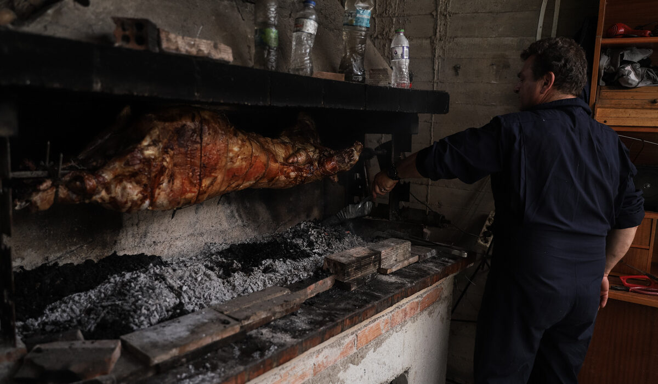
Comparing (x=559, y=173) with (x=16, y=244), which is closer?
(x=16, y=244)

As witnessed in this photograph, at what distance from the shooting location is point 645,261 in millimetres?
3291

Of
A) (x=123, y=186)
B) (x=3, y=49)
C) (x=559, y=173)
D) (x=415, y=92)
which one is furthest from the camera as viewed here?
(x=415, y=92)

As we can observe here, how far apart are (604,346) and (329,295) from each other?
2.46 meters

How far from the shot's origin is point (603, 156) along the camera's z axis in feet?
7.91

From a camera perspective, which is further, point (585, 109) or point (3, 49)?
point (585, 109)

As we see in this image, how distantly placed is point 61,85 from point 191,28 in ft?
3.14

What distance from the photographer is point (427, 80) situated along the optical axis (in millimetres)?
4012

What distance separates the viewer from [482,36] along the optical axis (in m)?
3.72

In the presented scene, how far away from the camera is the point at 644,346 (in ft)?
10.7

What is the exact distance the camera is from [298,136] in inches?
116

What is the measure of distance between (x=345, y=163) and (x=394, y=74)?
697 mm

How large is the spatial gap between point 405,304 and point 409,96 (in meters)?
1.29

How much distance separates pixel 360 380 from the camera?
2438 mm

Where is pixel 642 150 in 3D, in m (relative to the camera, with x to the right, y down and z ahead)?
(2.48, -0.33, 3.46)

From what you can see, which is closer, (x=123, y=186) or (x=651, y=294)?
(x=123, y=186)

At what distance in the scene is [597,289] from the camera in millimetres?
2561

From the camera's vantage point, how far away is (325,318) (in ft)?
6.63

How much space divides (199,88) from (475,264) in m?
3.19

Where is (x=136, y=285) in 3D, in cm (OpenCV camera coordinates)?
(-89, 43, 202)

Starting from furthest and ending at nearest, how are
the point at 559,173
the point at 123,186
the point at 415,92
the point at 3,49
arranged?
the point at 415,92
the point at 559,173
the point at 123,186
the point at 3,49

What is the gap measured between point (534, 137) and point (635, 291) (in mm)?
1672

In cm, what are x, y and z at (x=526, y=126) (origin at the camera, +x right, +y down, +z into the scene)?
(106, -35, 235)
